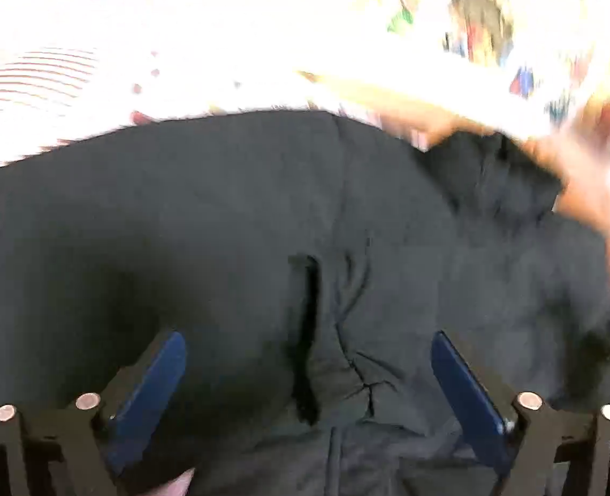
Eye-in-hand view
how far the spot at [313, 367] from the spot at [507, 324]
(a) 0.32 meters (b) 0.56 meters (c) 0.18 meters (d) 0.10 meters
(c) 0.18 meters

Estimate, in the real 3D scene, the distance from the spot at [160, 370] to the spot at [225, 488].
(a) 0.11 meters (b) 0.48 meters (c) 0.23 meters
(a) 0.11 meters

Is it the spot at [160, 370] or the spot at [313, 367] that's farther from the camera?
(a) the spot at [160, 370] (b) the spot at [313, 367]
(b) the spot at [313, 367]

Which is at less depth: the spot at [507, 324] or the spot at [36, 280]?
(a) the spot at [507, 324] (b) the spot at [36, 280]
(b) the spot at [36, 280]

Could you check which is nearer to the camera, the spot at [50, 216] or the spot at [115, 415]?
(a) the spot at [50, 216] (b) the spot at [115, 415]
(b) the spot at [115, 415]

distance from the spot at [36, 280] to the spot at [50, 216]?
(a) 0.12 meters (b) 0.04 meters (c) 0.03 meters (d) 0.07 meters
(b) 0.04 meters

